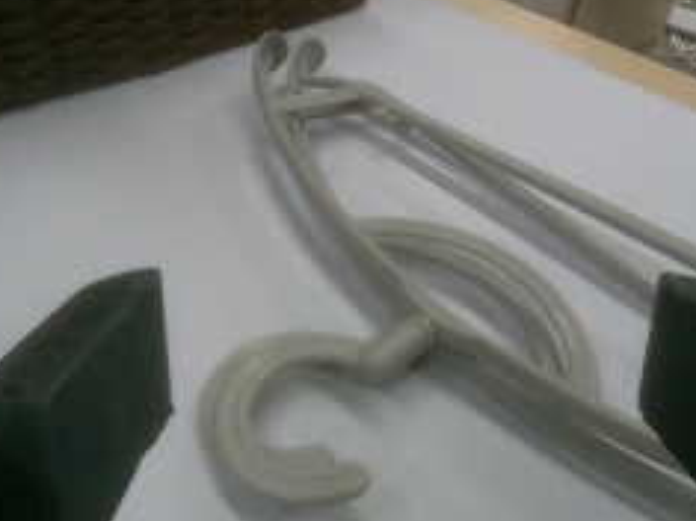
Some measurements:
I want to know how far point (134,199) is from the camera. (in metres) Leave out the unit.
0.308
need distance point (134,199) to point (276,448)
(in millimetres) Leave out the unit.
156
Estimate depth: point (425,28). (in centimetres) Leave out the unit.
47.6
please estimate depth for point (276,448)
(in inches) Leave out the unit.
8.1
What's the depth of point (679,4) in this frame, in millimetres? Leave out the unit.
2156
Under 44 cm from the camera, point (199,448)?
yep
